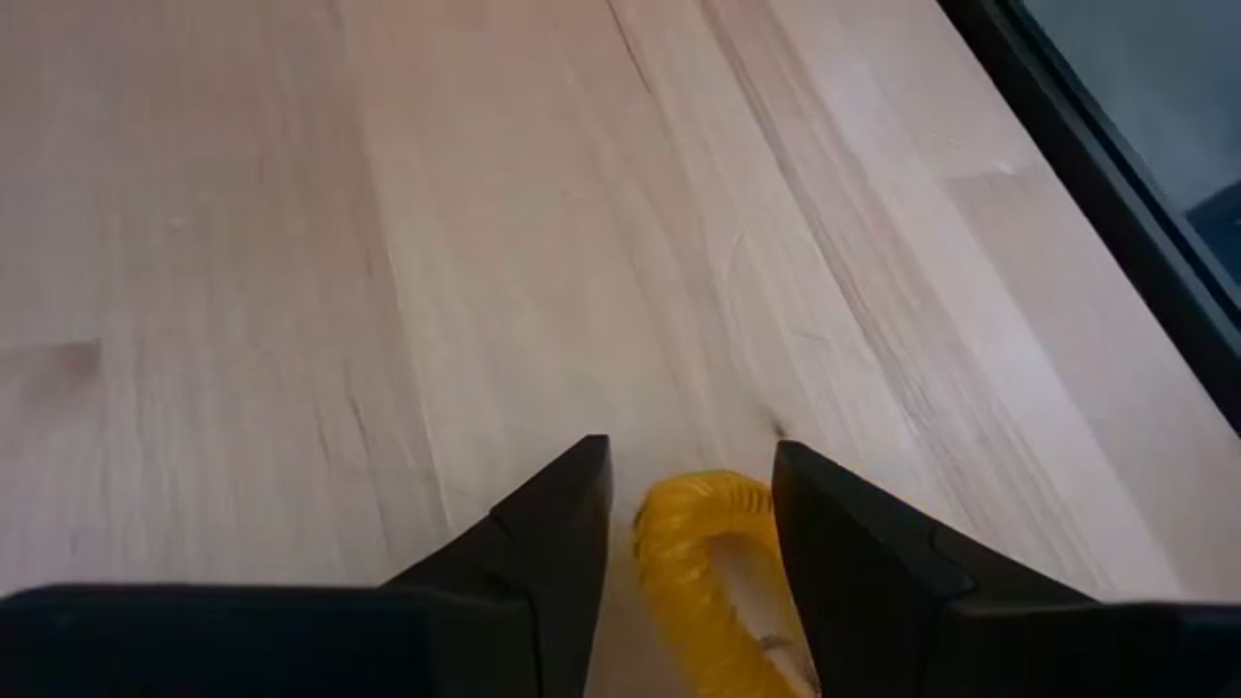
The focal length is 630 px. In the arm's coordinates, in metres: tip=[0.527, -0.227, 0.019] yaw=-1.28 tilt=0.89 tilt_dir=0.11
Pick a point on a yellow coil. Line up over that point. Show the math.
Yellow coil: at (708, 505)
Spot straight below the gripper: (673, 479)
Error right in the picture ≈ 0.006 m
Error up in the picture ≈ -0.004 m
Picture right, in the arm's axes = (cos(yaw), sin(yaw)) = (cos(-1.28), sin(-1.28)) = (0.287, -0.958)
Picture up, in the arm's axes = (-sin(yaw), cos(yaw)) = (0.958, 0.287)
Move = error right × picture right + error up × picture up = 0.006 × (0.287, -0.958) + (-0.004) × (0.958, 0.287) = (-0.002, -0.007) m
Target = tip + move = (0.527, -0.227) + (-0.002, -0.007) = (0.525, -0.234) m
Distance to move = √((-0.002)² + (-0.007)²) = 0.007 m
Lined up to begin with (within 0.02 m)? 0.007 < 0.02, so yes
